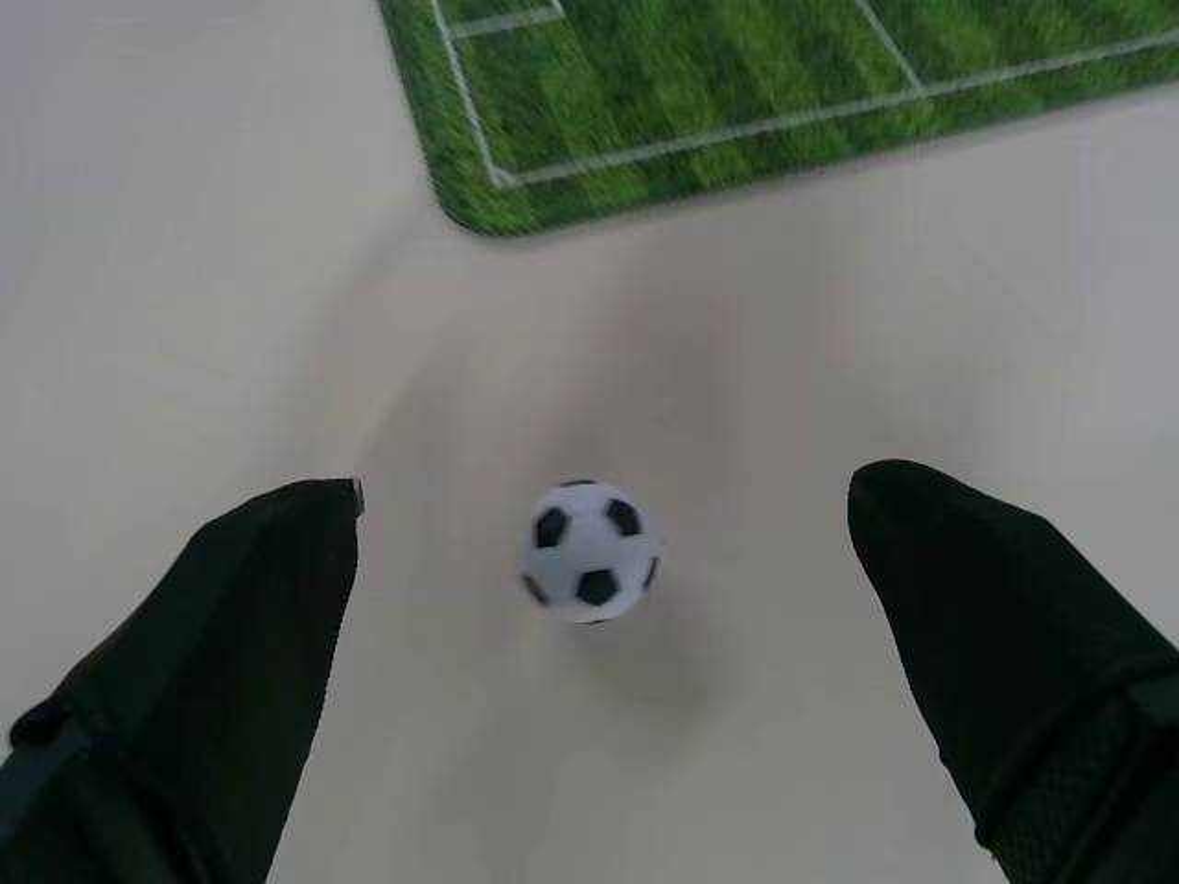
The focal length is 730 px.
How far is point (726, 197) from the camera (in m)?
0.17
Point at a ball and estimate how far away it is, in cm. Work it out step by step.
Location: (590, 551)
Endpoints: (572, 621), (611, 484)
Size in pixels = √((611 − 572)² + (621 − 484)²) = 142 px
Actual size ≈ 2.2 cm
Depth = focal length × actual size ÷ size in pixels = 730 × 2.2 ÷ 142 = 11.3 cm
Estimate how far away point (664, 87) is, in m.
0.18
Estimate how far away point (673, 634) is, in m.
0.12
